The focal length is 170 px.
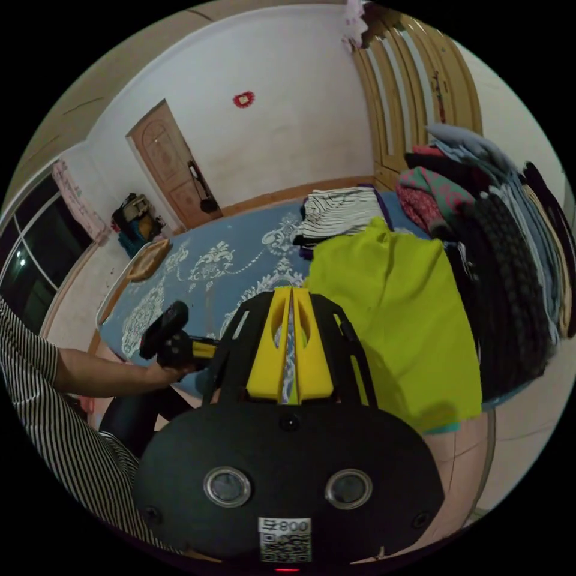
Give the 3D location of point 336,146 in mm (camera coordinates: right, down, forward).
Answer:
(755, -2420, 2107)

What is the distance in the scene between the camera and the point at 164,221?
313.8cm

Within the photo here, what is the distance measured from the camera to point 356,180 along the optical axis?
2533 millimetres

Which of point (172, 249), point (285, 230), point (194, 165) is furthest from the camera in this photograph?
point (194, 165)

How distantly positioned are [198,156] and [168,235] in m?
1.848

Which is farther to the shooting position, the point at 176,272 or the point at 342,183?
the point at 342,183

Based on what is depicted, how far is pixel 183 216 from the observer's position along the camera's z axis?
3208 mm

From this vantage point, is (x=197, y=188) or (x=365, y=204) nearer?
(x=365, y=204)

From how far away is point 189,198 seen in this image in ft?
9.437

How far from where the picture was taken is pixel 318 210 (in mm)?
769

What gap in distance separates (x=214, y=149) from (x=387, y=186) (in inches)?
117.50

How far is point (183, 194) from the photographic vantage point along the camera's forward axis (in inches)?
110.04

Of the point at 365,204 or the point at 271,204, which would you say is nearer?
the point at 365,204

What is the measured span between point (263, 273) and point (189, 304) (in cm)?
42.5

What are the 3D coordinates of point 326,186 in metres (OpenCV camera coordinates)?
(0.647, -1.953, 2.695)

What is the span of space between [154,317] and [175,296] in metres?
0.193

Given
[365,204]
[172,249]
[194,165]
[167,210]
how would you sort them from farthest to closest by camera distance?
[167,210], [194,165], [172,249], [365,204]

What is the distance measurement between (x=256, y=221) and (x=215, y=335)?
84.1cm

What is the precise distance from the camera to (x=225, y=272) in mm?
858

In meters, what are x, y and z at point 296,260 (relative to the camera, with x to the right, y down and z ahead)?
(0.027, -0.150, 0.759)

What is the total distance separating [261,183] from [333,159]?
1.371 meters

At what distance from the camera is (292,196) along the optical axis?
9.453ft

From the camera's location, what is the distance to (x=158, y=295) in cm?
93.7
